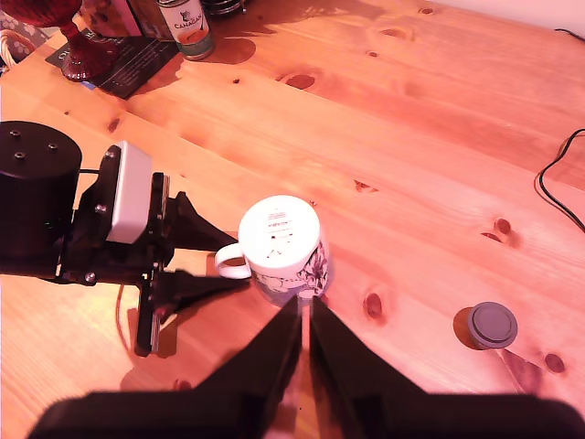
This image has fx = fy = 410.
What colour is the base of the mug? White
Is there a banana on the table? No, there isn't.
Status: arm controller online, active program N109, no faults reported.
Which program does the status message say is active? The active program is N109.
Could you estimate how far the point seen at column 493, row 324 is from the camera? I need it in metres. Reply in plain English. It's about 0.326 meters away.
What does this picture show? A black robot gripper reaches in from the left towards an upside-down mug on a wooden table, with another gripper's dark fingers at the bottom edge.
